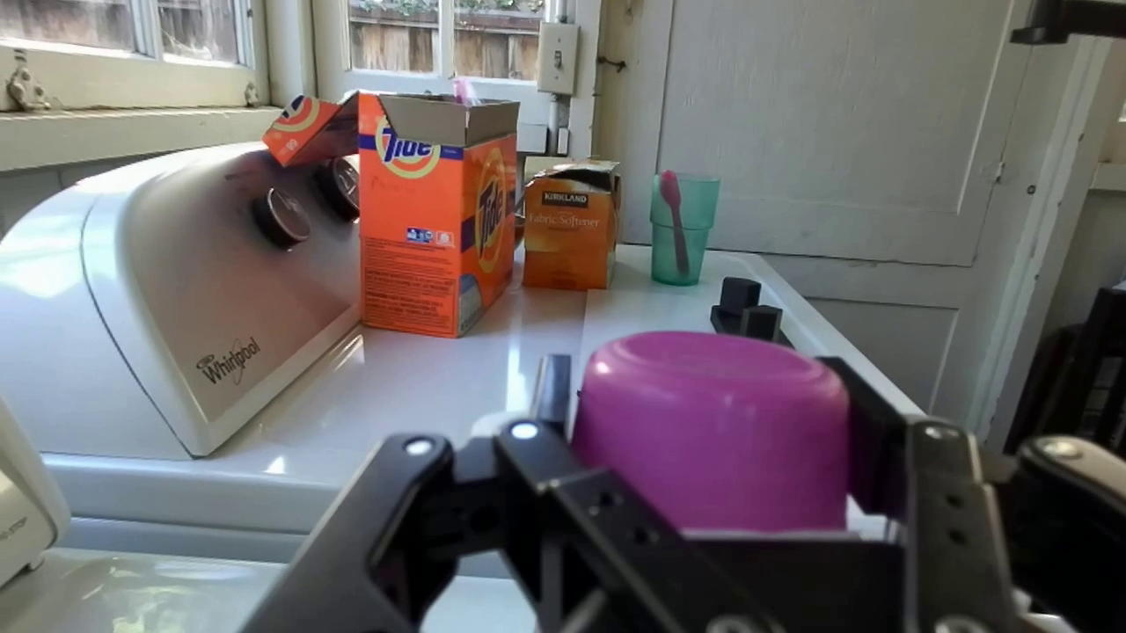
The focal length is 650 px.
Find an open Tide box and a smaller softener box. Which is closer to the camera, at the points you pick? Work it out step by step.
Open Tide box: at (410, 254), depth ≈ 60.3 cm
Smaller softener box: at (568, 242), depth ≈ 78.7 cm
Compare the depths: 60.3 < 78.7
Closer: open Tide box
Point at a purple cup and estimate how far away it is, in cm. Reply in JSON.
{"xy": [708, 458], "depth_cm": 11.9}
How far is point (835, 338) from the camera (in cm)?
68.8
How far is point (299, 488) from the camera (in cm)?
38.5
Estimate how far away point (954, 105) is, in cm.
117.6
